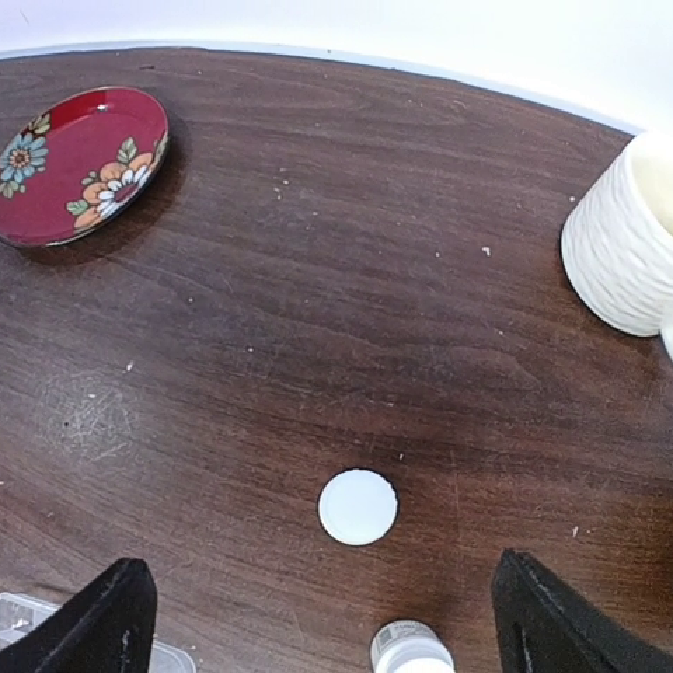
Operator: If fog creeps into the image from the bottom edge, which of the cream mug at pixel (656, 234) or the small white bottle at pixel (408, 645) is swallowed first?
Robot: the small white bottle
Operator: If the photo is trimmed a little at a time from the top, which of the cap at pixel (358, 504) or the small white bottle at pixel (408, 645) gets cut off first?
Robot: the cap
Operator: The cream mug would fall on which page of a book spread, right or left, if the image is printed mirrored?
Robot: left
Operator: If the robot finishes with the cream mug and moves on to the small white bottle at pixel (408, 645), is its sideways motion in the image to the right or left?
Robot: left
